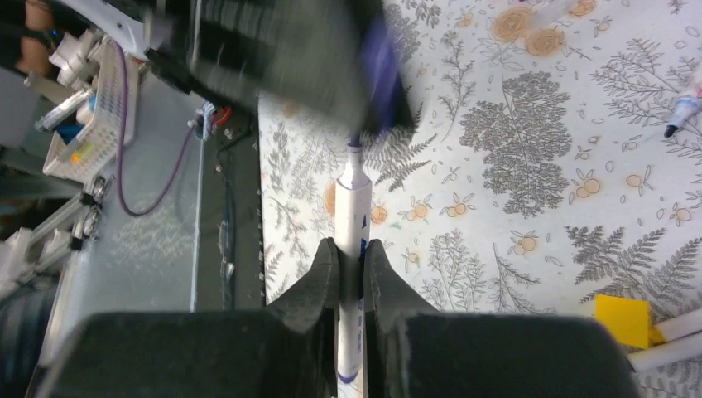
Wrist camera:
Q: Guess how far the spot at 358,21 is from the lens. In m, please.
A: 0.095 m from the camera.
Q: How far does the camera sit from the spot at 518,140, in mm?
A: About 297 mm from the camera.
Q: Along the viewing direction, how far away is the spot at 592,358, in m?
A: Its depth is about 0.032 m.
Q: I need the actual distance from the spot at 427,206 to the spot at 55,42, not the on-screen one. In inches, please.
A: About 61.6 in apart.
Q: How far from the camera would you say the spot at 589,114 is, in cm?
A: The camera is 27.3 cm from the spot at 589,114.
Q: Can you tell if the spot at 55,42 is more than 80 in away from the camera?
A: no
